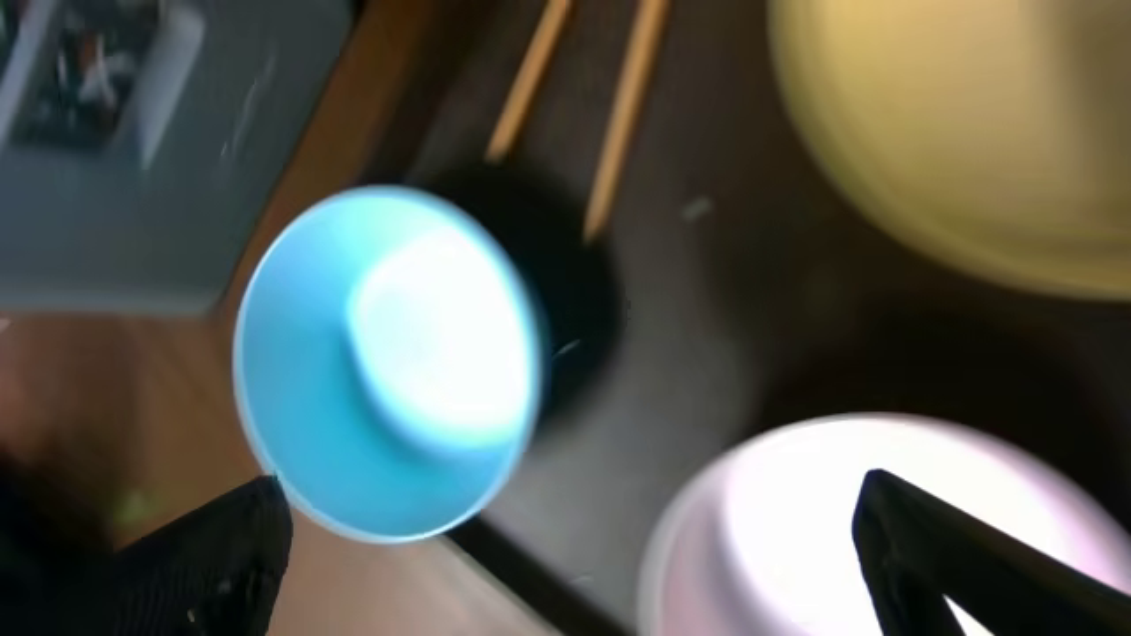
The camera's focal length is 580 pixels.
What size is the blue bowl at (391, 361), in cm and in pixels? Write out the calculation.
Actual span ≈ 11.8 cm
Edge pixels: (388, 188), (388, 541)
Span in the image = 541 − 188 = 353 px
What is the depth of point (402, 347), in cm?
24.2
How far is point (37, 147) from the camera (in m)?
0.18
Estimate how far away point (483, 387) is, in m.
0.23
